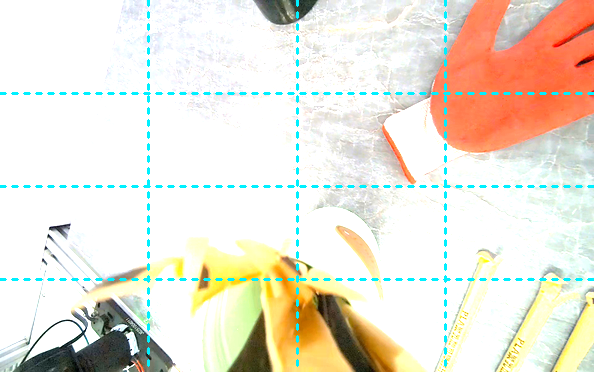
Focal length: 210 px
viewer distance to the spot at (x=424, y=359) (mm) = 220
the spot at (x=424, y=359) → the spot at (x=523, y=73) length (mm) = 275
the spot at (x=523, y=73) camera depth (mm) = 184
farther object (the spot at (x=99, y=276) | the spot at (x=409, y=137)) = spot at (x=99, y=276)
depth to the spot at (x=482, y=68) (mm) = 194
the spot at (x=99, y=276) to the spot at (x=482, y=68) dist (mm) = 668
